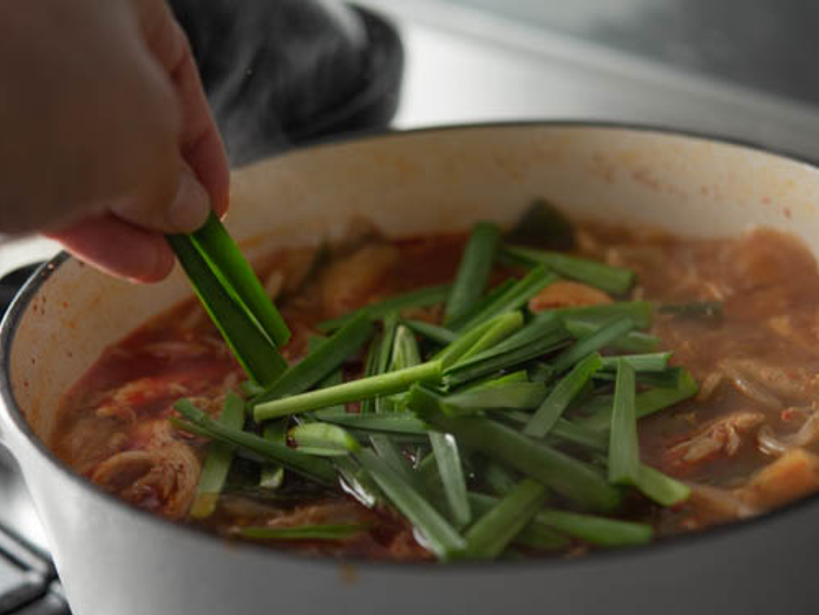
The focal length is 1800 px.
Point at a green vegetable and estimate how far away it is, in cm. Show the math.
Position in the image: (521, 453)
Edges: (410, 399), (619, 504)
Span in the image = √((619 − 410)² + (504 − 399)²) = 234 px
Physical span ≈ 6.1 cm
Distance = focal length × physical span ÷ span in the image = 1800 × 6.1 ÷ 234 = 46.9 cm
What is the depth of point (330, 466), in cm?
49.7
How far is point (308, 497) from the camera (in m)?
0.50
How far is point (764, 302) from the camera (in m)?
0.60
